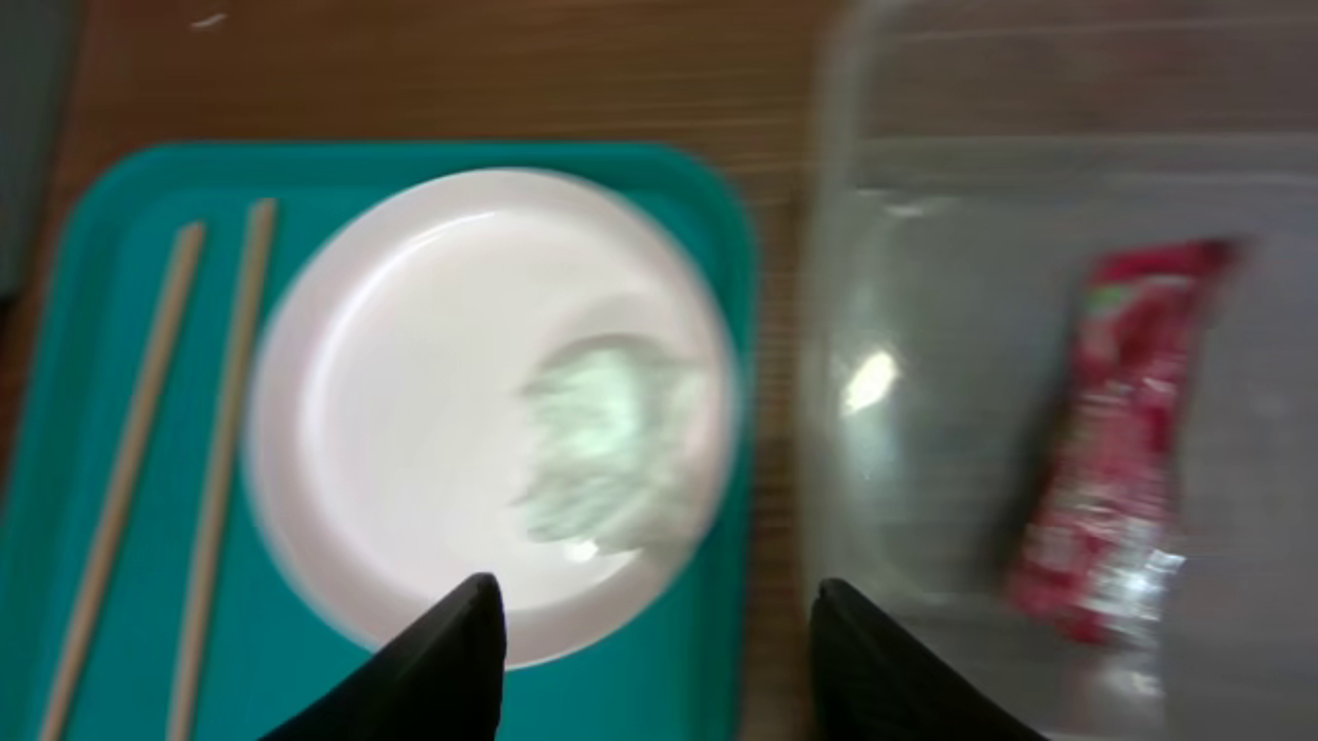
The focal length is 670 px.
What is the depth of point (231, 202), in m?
0.300
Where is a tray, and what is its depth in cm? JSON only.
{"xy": [124, 186], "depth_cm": 29.9}
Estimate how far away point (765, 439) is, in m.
0.250
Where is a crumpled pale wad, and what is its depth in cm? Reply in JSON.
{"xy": [598, 445], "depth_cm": 25.3}
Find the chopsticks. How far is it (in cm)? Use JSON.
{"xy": [128, 453], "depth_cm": 28.5}
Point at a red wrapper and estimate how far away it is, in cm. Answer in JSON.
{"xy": [1115, 474], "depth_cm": 20.7}
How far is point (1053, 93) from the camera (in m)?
0.245
